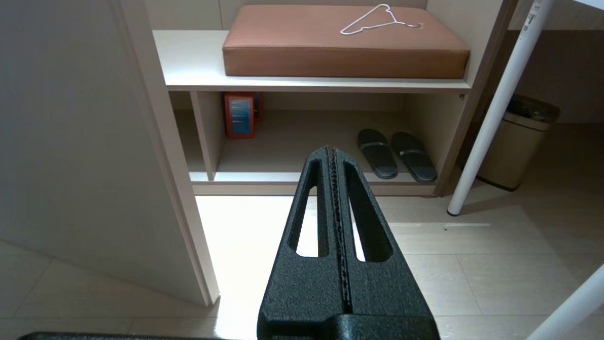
what is distance of the surface at (176, 299) to the camera
Around 34.5 inches
I want to know how far the surface at (112, 96) is from the surface at (460, 339).
Around 36.6 inches
From this vantage point, how far off is the surface at (112, 96)?
Around 19.4 inches
Compute the depth of the surface at (469, 218) in camera coordinates.
Around 44.6 inches
What's the depth of the surface at (460, 339) in this frame?
Around 32.1 inches
camera to the surface at (92, 93) distance pls
Around 19.8 inches
